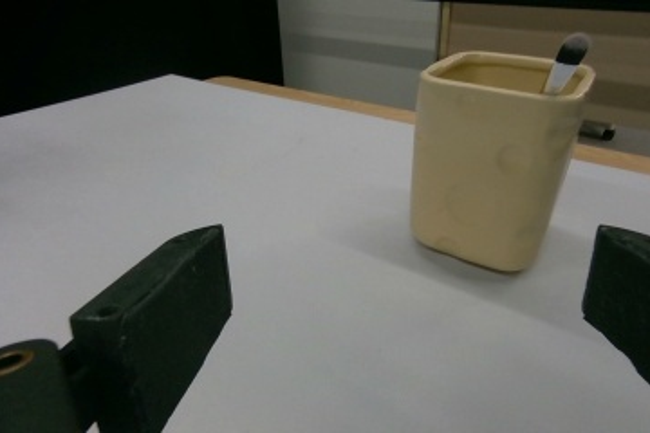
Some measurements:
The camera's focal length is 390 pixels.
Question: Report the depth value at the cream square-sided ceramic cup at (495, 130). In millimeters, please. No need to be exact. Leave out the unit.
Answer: 186

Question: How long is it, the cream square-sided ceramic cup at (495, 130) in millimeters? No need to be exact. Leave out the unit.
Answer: 128

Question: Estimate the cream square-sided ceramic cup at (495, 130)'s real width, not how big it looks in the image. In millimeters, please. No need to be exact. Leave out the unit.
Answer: 78

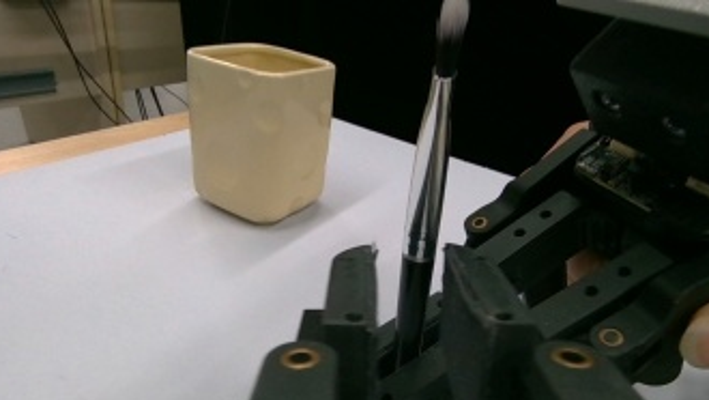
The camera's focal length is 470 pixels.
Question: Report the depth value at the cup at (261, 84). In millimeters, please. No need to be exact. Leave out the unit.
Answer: 282

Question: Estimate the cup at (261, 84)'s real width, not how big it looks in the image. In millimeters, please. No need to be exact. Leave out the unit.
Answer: 95

